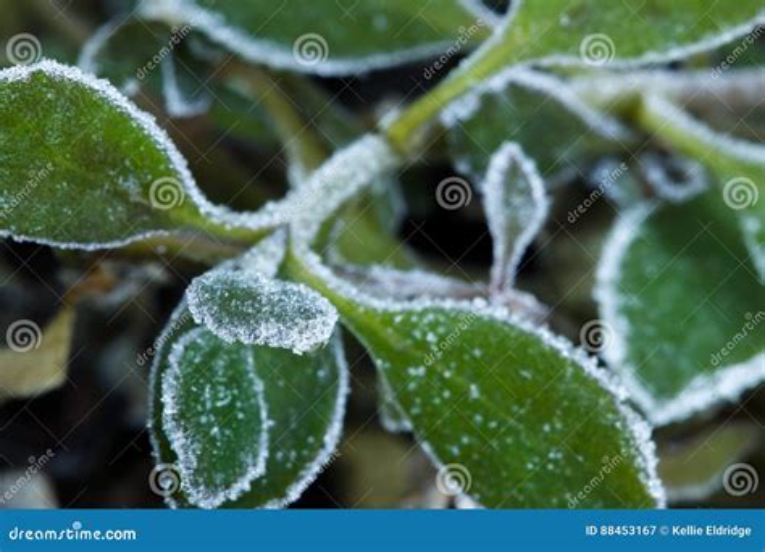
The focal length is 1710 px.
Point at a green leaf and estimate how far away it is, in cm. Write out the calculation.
Location: (499, 404)
Opposite edges: (286, 265), (660, 501)
Span in the image = √((660 - 286)² + (501 - 265)²) = 442 px
True span ≈ 3.3 cm
Depth = focal length · true span / span in the image = 1710 · 3.3 / 442 = 12.8 cm
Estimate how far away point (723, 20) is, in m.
0.135
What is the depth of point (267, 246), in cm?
12.9
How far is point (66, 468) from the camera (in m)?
0.139
